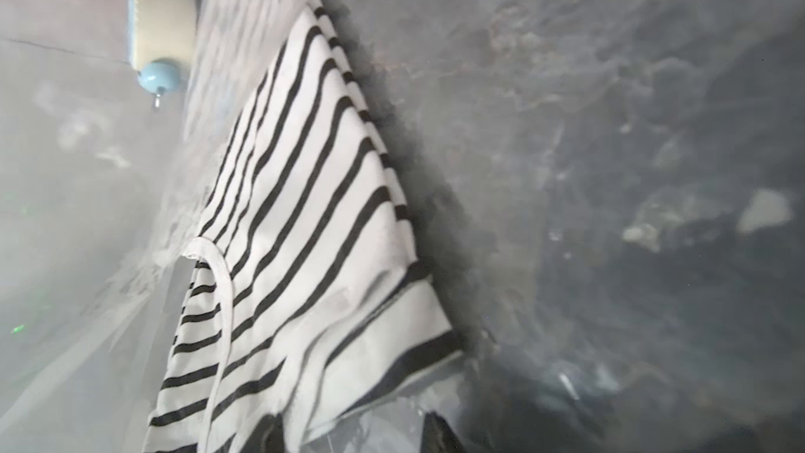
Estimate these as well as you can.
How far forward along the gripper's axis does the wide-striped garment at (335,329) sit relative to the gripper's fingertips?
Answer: 0.025m
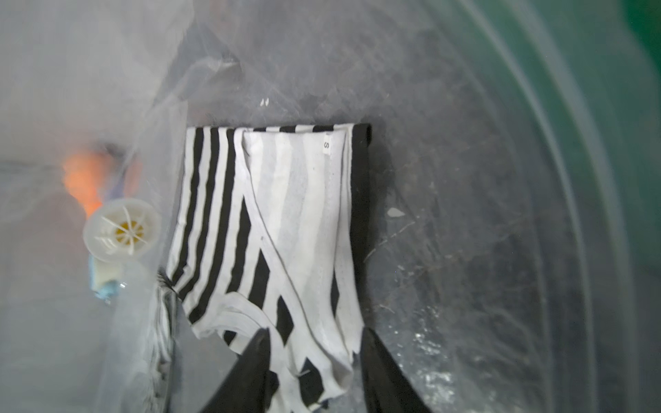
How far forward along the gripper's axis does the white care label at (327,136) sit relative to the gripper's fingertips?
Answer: 0.082m
